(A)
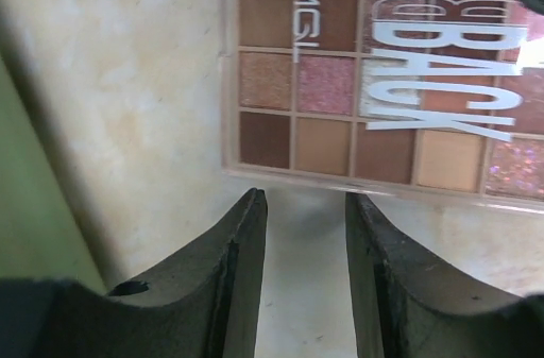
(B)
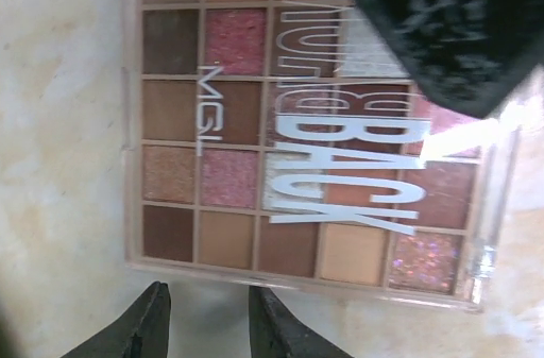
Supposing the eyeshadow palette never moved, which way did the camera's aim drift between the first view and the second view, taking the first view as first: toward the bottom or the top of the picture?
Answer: the top
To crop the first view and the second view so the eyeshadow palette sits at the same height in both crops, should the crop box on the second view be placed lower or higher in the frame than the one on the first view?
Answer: lower
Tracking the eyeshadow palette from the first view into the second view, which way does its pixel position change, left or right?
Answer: left
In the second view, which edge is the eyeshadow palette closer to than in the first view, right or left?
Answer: left
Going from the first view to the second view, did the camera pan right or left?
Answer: right
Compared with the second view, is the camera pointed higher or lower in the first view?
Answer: lower
